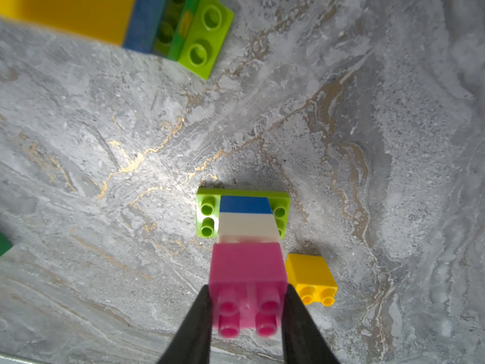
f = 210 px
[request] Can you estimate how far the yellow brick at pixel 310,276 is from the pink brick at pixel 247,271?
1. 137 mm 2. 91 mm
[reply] 2.
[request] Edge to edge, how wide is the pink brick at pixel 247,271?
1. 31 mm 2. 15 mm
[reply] 1.
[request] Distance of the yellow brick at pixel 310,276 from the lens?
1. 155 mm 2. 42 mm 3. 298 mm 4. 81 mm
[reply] 1.
